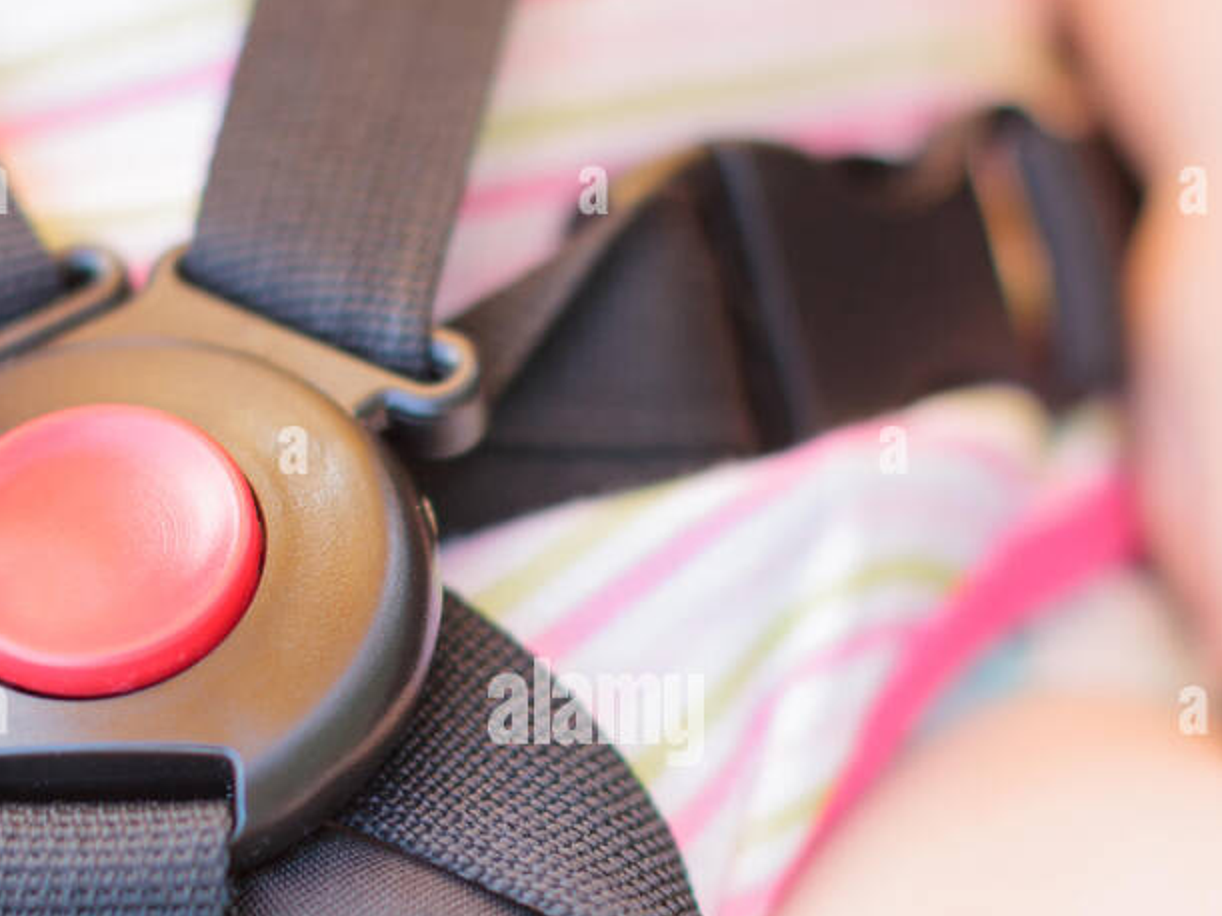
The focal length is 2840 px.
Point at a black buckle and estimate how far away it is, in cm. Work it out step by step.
Pixel: (909, 267)
Opposite edges: (633, 199), (1117, 267)
Apparent size = sqrt((1117 - 633)^2 + (267 - 199)^2) = 489 px
Real size: about 5.8 cm
Distance = focal length * real size / apparent size = 2840 * 5.8 / 489 = 33.7 cm
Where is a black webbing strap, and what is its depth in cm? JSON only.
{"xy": [79, 871], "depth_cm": 25.4}
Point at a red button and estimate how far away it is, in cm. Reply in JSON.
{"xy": [95, 551], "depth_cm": 26.2}
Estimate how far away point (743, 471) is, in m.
0.318
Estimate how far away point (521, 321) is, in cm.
30.4
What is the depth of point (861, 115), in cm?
34.4
